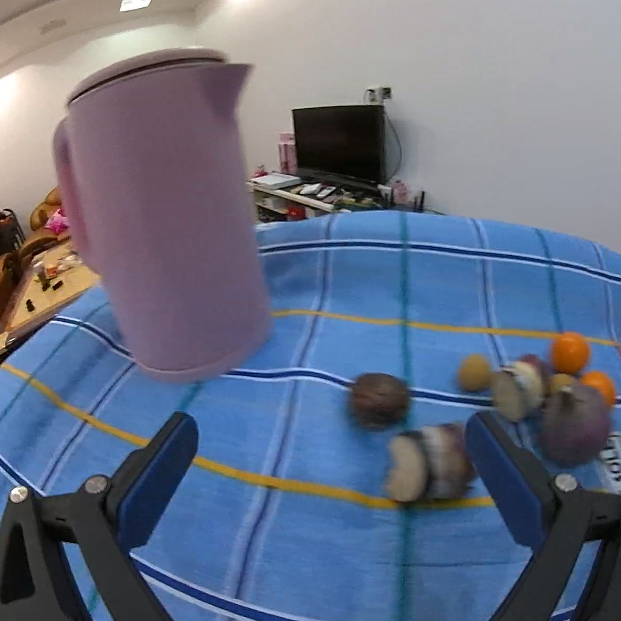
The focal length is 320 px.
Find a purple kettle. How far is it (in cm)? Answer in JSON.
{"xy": [148, 162], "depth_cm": 14.3}
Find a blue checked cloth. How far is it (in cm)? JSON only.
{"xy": [280, 541], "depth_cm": 13.2}
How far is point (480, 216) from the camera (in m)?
1.351
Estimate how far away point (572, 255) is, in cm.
27.0
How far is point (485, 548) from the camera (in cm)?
12.0
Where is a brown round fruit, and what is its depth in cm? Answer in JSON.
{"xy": [379, 401], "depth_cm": 17.9}
